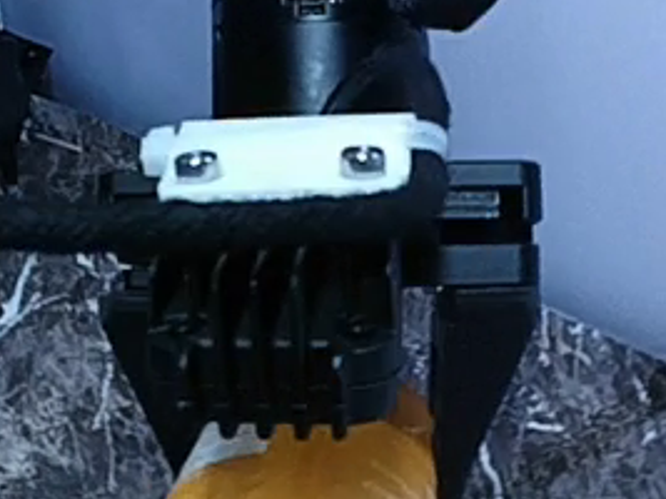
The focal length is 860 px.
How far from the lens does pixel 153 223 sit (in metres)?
0.115

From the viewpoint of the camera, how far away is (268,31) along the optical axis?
0.190 metres

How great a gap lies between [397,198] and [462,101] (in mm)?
555

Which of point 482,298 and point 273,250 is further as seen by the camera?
point 482,298

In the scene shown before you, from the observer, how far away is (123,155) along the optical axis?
604mm

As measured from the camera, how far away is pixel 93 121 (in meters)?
0.612

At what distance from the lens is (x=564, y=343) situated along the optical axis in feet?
2.419

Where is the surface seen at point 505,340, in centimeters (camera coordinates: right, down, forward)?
(3.8, 2.0, 18.5)

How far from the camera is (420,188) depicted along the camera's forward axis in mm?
125

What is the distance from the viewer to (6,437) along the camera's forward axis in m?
0.426

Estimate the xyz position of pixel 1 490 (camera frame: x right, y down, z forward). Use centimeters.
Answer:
(-16.9, 12.6, 40.6)

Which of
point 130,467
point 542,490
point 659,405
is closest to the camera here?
point 130,467

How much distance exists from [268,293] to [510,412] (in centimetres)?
55.4

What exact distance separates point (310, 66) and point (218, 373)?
90mm

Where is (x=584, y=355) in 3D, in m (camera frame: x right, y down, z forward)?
(0.227, 0.094, 0.742)

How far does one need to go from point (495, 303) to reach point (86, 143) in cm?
47.2

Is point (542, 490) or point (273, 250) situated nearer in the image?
point (273, 250)

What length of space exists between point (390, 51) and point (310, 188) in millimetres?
79

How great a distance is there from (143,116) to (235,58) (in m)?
0.502

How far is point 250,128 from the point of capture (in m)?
0.132

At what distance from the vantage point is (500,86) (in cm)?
64.7

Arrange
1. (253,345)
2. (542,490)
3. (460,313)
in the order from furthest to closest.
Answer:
(542,490), (460,313), (253,345)

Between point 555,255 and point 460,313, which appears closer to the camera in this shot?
point 460,313
